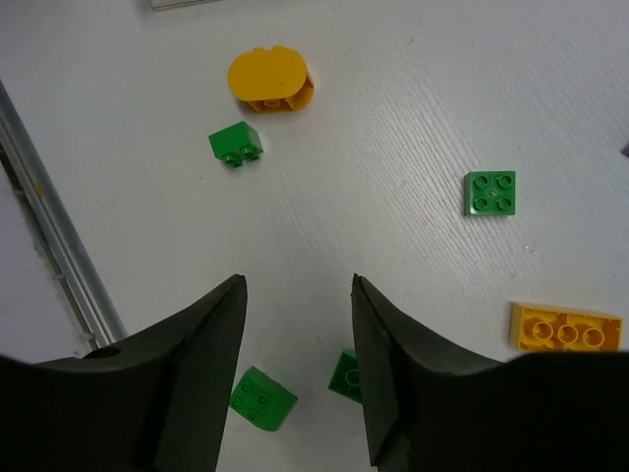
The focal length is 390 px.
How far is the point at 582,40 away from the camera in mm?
281

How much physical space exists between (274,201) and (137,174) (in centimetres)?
13.3

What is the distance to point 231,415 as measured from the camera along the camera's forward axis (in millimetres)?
332

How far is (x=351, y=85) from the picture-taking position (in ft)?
1.025

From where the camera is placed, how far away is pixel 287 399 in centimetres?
31.2

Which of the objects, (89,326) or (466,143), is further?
(89,326)

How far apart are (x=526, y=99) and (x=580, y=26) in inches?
2.50

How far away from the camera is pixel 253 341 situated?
12.91 inches

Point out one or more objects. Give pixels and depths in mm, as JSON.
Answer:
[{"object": "orange-yellow plate", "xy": [567, 328], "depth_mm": 270}]

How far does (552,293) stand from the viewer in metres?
0.284

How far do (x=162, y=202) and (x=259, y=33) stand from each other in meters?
0.169

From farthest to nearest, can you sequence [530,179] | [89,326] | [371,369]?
[89,326] → [530,179] → [371,369]

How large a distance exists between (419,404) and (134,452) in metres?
0.049

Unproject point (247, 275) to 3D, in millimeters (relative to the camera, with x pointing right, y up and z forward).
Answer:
(-58, -29, 329)

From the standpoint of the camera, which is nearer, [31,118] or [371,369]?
[371,369]

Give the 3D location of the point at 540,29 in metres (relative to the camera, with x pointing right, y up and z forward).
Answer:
(0.169, 0.159, 0.286)

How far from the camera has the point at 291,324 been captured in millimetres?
321

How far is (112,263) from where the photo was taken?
13.93 inches
